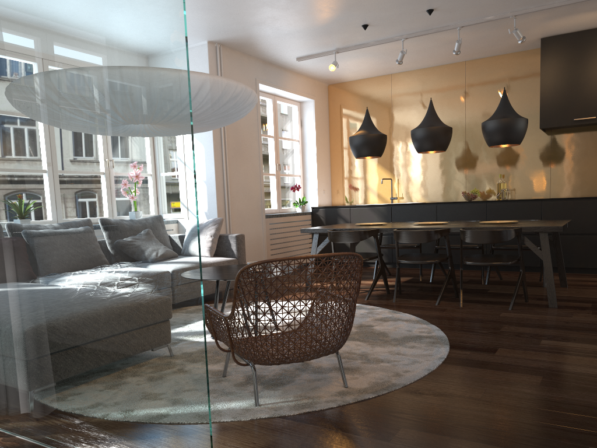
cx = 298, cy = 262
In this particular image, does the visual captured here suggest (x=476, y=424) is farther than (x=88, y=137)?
Yes

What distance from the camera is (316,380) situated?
276 centimetres

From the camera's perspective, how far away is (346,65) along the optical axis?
7009mm

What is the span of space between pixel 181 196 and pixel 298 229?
5960 mm

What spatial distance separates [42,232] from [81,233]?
0.23 metres

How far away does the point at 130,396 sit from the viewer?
1.80m

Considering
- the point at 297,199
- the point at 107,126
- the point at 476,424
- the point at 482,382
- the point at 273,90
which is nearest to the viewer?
the point at 107,126

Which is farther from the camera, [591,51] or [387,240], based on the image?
[387,240]

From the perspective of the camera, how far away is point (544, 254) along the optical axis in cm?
434

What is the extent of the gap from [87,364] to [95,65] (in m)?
1.05

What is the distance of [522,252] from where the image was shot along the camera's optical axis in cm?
440

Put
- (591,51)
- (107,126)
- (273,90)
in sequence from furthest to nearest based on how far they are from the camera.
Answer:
(273,90) → (591,51) → (107,126)

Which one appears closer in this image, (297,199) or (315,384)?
(315,384)

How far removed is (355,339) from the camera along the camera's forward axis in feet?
11.6

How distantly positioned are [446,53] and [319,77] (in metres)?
1.87

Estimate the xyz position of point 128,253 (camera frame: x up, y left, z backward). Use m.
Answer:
(0.03, 0.57, -1.72)

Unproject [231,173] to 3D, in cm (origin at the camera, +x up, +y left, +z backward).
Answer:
(107, 81, -617)

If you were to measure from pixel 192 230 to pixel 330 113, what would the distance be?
7.06 metres

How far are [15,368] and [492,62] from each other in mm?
6791

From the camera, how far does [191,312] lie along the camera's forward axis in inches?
63.0

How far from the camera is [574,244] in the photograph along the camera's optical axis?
6002 millimetres

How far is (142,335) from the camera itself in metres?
1.73

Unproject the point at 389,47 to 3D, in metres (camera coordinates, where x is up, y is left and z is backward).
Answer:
(2.62, -1.10, -6.28)
